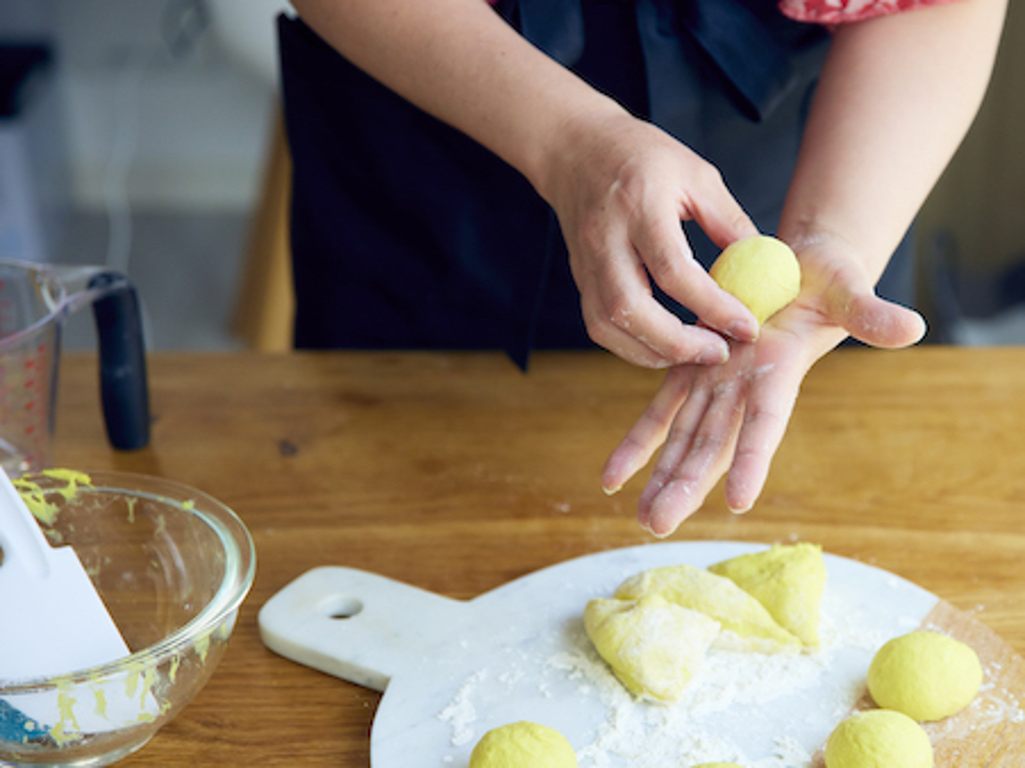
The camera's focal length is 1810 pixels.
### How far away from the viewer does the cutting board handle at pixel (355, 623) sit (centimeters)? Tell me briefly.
I'd estimate 88.1 centimetres.

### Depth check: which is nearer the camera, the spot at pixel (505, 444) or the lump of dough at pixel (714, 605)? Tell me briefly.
The lump of dough at pixel (714, 605).

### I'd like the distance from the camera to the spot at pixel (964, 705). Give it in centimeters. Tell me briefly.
About 82.9 centimetres from the camera.

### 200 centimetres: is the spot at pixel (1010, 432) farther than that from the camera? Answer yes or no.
no

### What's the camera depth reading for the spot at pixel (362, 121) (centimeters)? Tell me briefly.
That's 110.1 centimetres.

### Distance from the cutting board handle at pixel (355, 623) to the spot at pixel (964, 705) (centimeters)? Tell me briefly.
29.6 centimetres or so.

